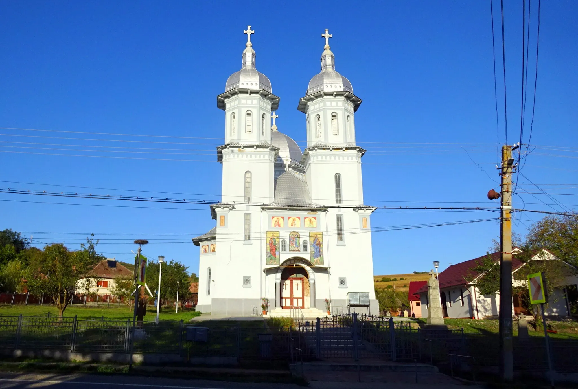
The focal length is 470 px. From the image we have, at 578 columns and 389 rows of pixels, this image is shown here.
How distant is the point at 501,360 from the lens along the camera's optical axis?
14484 mm

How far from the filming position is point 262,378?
13.8 meters

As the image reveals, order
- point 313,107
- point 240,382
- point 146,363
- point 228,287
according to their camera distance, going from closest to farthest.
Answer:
point 240,382, point 146,363, point 228,287, point 313,107

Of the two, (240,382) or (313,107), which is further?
(313,107)

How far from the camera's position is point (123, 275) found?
213 feet

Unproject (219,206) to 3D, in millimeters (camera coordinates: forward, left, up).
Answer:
(35719, 5274, -924)

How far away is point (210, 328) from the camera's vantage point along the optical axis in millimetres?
18188

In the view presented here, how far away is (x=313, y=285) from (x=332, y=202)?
6.90 m

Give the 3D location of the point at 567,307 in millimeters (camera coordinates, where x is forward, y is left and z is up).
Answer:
(34375, -20376, -8291)

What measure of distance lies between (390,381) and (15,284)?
146 feet

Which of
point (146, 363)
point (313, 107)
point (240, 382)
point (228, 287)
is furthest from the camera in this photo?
point (313, 107)

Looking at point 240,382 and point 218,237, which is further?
point 218,237

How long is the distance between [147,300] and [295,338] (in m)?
19.5

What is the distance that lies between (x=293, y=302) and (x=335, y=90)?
18103 millimetres

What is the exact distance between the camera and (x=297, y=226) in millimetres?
35750

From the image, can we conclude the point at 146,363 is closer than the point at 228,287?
Yes

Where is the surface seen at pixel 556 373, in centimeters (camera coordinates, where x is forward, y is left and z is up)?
(1495, -852, -570)

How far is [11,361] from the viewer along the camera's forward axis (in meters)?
15.5

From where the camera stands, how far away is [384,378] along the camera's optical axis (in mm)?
14594

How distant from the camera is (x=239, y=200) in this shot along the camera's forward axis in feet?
120

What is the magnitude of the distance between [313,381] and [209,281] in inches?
1083

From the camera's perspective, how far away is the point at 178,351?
16.0 m

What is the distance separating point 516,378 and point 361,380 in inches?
202
